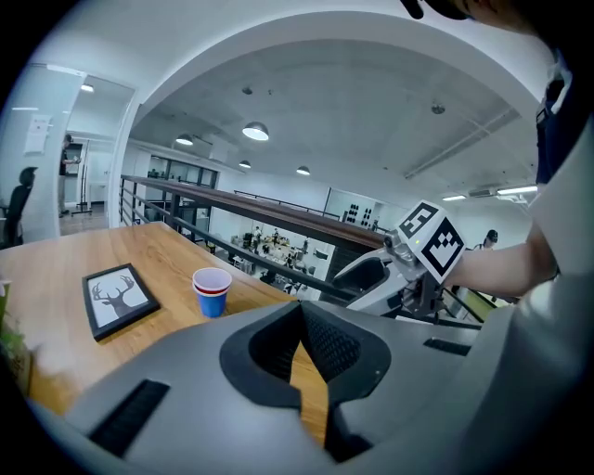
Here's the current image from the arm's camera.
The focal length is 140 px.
Based on this photo, what's the distance between the blue cup at 213,291 and the point at 254,332 in m? Leave out the unit. 0.2
What is the distance between the camera and the blue cup at 213,291 in m? Leave out the unit. 0.2
camera distance: the point at 372,130 less than the point at 395,313? no
Give the depth of the point at 410,182 relative to the camera. In m, please. Leave out the unit. 4.5
Taking 8m as the threshold, is the point at 301,129 beyond it from the camera? no
What's the distance from my viewpoint to the point at 336,199 in m? Leave out the unit. 5.9
Looking at this photo, what's the depth of the point at 387,189 in m? Leave out the unit. 4.9
